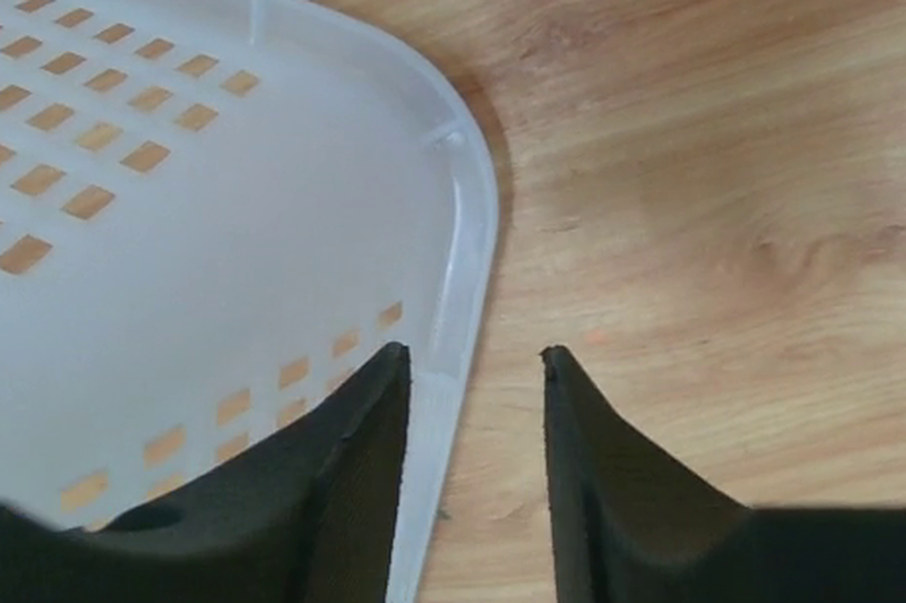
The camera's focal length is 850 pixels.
<question>How far forward until the jaws are level with the basket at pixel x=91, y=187?</question>
<answer>about 13 mm</answer>
<question>Can you see if the basket is left of the fingertips? Yes or no?</question>
<answer>yes</answer>
